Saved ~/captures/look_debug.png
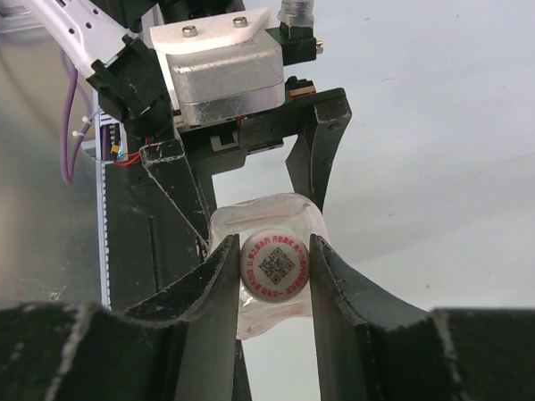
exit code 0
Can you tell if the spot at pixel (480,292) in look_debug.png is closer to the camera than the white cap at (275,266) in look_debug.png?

No

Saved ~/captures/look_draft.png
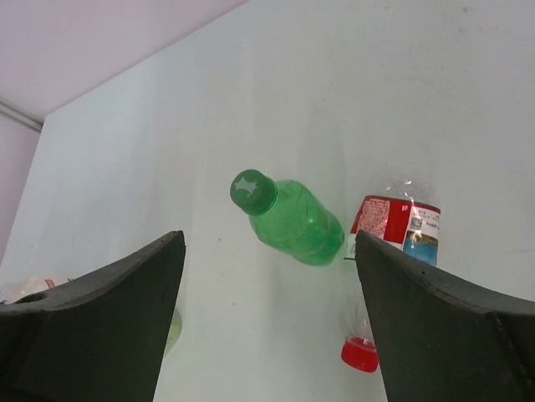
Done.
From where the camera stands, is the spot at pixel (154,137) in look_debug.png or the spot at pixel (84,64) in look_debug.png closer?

The spot at pixel (84,64) in look_debug.png

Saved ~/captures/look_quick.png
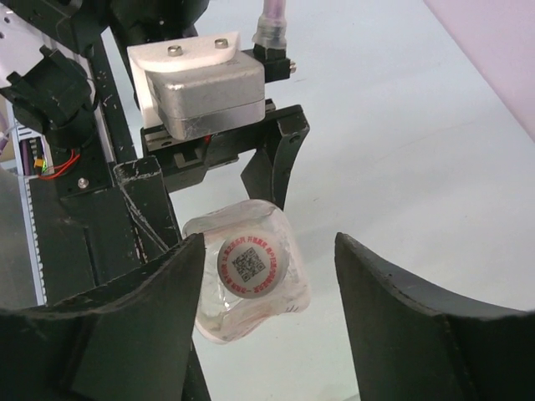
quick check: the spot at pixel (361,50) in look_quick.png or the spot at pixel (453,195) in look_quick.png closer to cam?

The spot at pixel (453,195) in look_quick.png

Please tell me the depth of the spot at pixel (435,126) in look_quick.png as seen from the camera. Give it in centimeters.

60.8 cm

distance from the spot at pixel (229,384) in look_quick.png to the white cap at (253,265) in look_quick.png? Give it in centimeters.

32.4 cm

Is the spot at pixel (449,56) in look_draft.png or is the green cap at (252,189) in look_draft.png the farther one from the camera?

The spot at pixel (449,56) in look_draft.png

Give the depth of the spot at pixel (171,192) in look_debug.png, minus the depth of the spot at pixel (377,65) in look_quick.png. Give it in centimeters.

-45.1 cm

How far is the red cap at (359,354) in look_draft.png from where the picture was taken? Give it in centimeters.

27.7 cm

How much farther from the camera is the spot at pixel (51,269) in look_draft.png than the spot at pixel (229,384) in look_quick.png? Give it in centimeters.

20.6 cm

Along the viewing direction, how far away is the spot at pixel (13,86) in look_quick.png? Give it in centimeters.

34.7 cm

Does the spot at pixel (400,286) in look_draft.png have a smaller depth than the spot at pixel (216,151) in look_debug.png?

Yes

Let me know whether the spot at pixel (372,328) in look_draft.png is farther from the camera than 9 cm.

Yes

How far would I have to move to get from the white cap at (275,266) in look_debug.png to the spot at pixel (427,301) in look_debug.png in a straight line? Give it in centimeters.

37.4 cm

